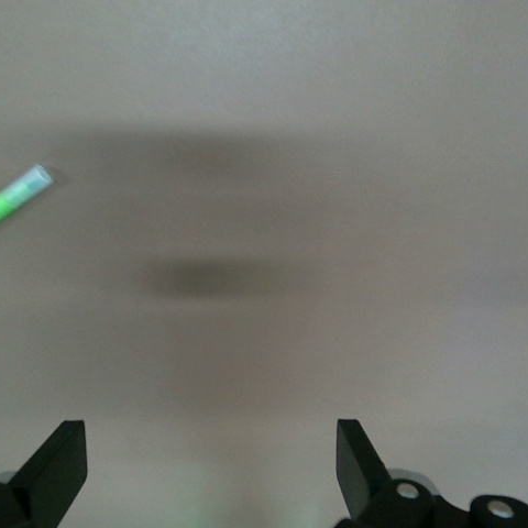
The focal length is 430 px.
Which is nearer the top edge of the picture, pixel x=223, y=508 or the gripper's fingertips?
The gripper's fingertips
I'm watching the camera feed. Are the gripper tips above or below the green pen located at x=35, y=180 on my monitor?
Below
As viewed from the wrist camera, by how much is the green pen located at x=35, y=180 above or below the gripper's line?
0.114 metres up
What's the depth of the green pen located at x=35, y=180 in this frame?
0.314 metres
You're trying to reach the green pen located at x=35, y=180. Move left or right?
Left
